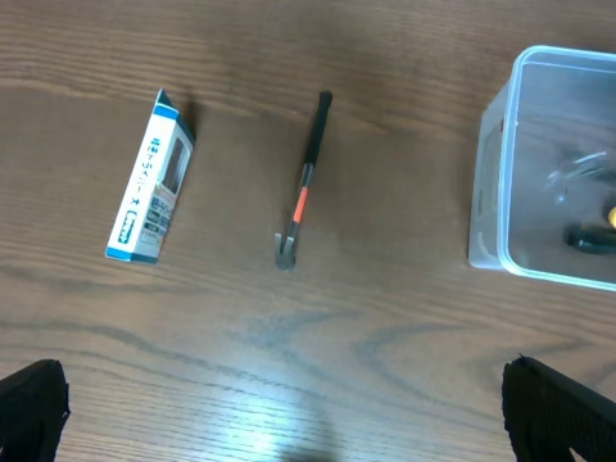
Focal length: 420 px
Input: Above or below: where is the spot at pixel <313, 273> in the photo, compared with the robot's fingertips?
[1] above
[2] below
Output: 1
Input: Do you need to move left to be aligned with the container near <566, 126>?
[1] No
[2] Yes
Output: 1
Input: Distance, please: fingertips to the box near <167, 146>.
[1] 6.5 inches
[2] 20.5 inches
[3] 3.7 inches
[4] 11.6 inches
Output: 4
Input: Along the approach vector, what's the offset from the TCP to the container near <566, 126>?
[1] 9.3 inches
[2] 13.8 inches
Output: 2
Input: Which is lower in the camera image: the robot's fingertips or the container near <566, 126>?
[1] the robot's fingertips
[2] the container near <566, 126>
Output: 1
